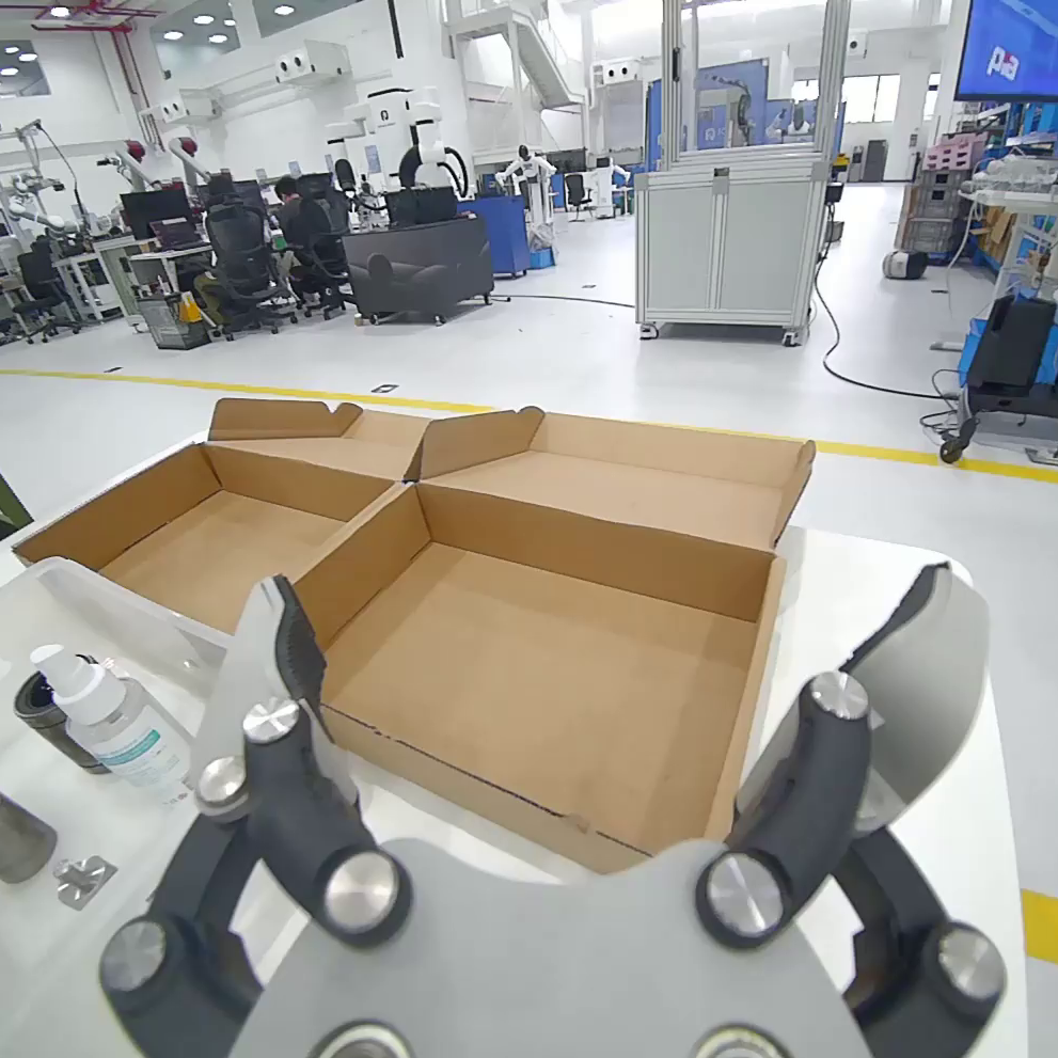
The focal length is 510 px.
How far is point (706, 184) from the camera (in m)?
2.219
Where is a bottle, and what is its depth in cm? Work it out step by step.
Location: (116, 722)
Opposite edges: (87, 749), (142, 687)
Span in pixels = √((142 - 87)² + (749 - 687)²) = 83 px
Real span ≈ 4.1 cm
Depth = focal length · real span / span in pixels = 510 · 4.1 / 83 = 25.2 cm
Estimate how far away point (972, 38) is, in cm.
122.0
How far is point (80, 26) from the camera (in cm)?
464.0
